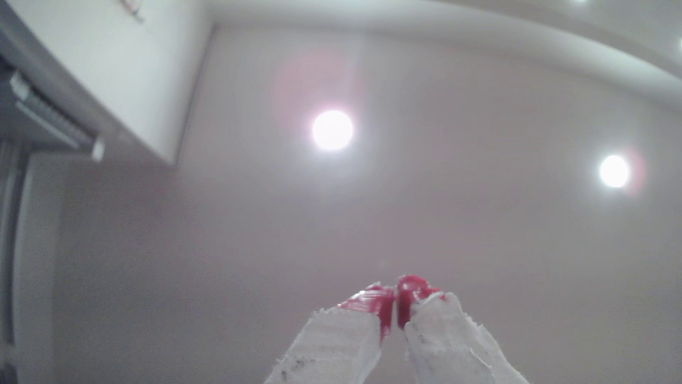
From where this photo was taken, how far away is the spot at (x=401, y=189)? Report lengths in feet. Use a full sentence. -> The photo places the spot at (x=401, y=189) at a depth of 4 feet.
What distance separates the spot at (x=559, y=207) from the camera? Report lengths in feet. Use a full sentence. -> The z-distance from the camera to the spot at (x=559, y=207) is 4 feet.
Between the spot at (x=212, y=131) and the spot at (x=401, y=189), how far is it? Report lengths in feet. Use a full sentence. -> distance from the spot at (x=401, y=189) to the spot at (x=212, y=131) is roughly 2 feet
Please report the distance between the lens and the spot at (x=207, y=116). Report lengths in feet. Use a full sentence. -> The spot at (x=207, y=116) appears at a camera distance of 4 feet.
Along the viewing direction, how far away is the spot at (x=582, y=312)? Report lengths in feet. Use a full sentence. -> The estimated depth of the spot at (x=582, y=312) from the camera is 4 feet.
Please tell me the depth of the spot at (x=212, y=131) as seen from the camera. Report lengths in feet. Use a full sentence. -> Looking through the camera, the spot at (x=212, y=131) is about 4 feet away.
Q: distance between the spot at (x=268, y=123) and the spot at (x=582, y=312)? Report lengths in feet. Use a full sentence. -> As the crow flies, the spot at (x=268, y=123) to the spot at (x=582, y=312) is 4 feet.
